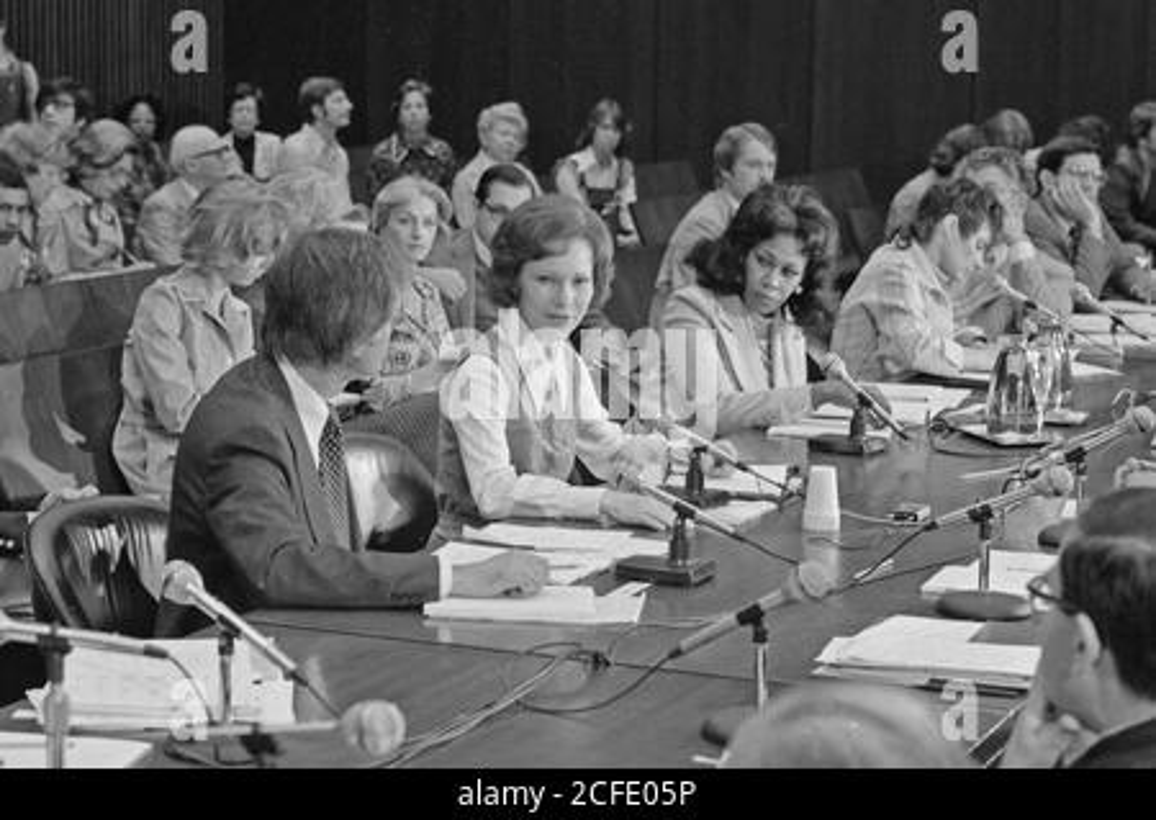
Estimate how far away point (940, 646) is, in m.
5.07
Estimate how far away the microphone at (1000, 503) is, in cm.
615.8
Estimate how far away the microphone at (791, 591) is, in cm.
438.7
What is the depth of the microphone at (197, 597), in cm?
422.9
